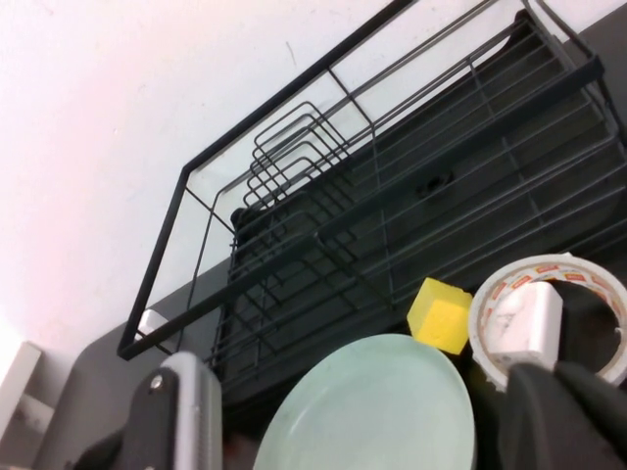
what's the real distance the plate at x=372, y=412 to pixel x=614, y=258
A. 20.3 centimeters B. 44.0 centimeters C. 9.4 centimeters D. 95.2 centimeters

A

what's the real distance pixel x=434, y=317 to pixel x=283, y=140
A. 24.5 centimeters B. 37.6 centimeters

B

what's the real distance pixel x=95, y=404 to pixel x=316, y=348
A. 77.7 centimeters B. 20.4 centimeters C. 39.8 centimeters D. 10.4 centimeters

C

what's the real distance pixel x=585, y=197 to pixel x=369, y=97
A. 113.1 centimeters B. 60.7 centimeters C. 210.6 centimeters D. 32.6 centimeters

D

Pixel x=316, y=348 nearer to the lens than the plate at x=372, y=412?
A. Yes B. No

B

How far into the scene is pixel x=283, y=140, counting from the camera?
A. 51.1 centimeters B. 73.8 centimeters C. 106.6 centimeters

B

